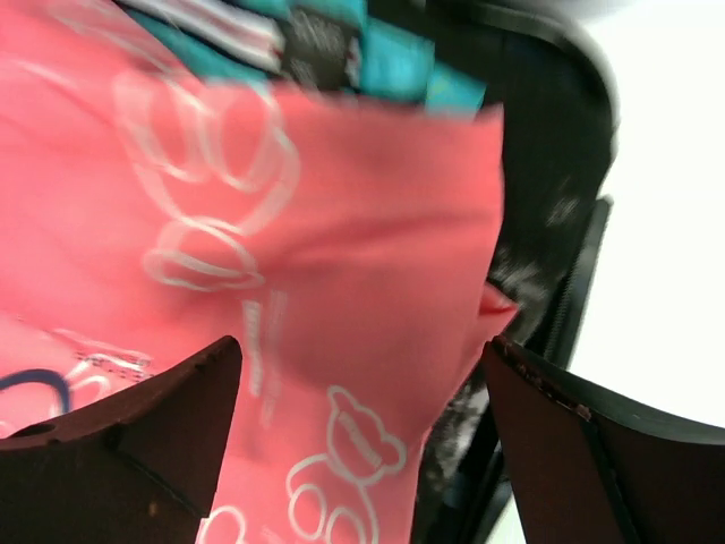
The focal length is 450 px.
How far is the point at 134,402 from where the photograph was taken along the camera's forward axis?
89 mm

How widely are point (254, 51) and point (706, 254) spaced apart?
0.849ft

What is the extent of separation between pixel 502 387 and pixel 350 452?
0.211ft

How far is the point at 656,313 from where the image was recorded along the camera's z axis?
0.265 m

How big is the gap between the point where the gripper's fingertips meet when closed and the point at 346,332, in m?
0.008

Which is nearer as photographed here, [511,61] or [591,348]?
[511,61]

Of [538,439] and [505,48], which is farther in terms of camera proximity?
[505,48]

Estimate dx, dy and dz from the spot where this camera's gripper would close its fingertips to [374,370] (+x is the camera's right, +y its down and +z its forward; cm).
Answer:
(0.4, 1.0, 0.6)

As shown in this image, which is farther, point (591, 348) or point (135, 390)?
point (591, 348)

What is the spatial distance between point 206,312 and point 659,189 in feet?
0.771

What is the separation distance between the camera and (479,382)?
189 mm

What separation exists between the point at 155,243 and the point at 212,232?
0.020 metres

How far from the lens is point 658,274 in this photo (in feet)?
0.840

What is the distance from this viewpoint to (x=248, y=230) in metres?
0.144

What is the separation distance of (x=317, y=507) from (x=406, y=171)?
0.411 feet

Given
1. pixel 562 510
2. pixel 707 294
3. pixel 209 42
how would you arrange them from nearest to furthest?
pixel 562 510 < pixel 209 42 < pixel 707 294

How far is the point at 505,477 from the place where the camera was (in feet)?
0.735

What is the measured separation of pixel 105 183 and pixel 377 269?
0.303 ft

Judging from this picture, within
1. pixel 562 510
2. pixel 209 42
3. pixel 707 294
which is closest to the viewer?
pixel 562 510

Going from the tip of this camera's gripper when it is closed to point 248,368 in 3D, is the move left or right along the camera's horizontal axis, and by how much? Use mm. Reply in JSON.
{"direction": "left", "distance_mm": 42}

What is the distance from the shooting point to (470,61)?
0.159m

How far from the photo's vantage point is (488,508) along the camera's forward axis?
0.749ft

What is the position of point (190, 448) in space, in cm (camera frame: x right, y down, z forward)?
(-4.2, 4.1, 10.4)

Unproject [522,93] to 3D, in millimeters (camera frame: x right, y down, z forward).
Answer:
(57, -67, 163)

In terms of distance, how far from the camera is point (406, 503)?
0.163m

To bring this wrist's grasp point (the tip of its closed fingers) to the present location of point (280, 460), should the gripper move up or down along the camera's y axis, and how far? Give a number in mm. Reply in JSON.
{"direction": "down", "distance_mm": 46}

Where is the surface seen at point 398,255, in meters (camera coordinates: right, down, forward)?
(0.010, -0.006, 0.147)
